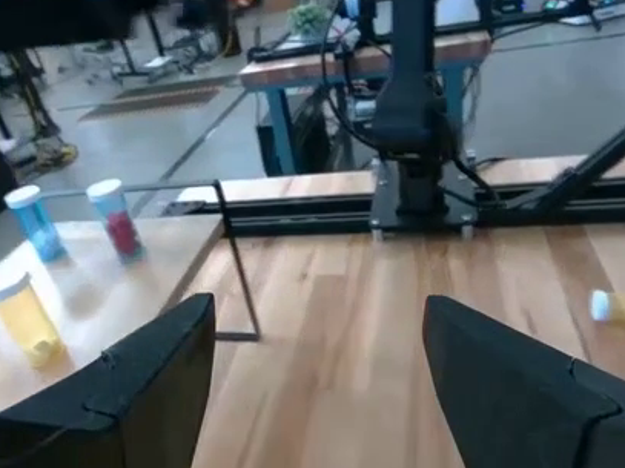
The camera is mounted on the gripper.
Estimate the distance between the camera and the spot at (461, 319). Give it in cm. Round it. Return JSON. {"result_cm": 9}
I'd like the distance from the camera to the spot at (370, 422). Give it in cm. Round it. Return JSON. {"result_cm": 40}
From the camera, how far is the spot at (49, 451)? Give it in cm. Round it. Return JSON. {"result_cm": 4}
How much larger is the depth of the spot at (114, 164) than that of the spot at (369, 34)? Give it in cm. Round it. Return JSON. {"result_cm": 181}
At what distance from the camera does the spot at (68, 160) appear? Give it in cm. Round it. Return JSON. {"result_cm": 358}
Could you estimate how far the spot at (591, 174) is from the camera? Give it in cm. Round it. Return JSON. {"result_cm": 55}
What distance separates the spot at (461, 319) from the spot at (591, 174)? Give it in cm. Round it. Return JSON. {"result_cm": 53}
